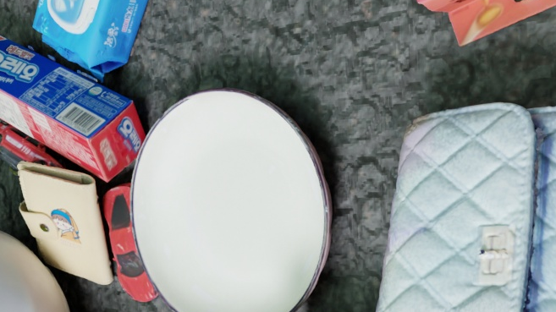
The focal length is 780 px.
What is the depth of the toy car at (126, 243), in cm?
68.3
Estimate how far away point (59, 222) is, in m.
0.69
